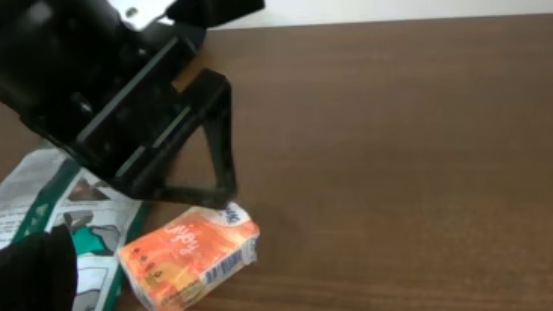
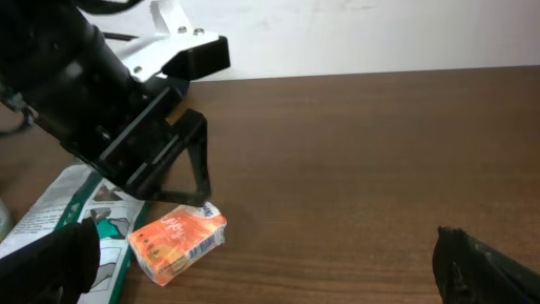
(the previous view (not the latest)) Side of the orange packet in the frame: left.
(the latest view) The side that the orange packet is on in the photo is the left.
